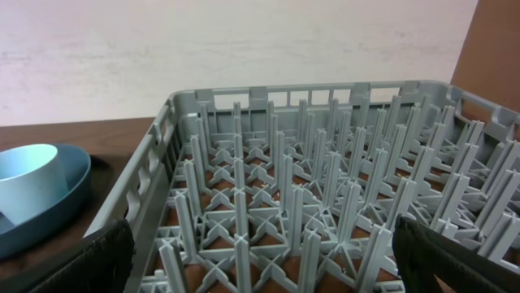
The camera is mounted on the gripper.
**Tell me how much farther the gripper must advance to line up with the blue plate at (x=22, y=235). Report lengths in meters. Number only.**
0.135

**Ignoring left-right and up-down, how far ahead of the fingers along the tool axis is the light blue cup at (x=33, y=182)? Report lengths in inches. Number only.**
6.3

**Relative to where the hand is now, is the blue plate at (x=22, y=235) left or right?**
left

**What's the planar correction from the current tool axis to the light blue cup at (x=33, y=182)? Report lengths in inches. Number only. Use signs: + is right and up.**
(-9.3, -3.1)

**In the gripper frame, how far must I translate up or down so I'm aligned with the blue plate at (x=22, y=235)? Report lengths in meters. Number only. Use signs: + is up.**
-0.127

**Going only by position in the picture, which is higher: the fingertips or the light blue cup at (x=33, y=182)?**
the light blue cup at (x=33, y=182)

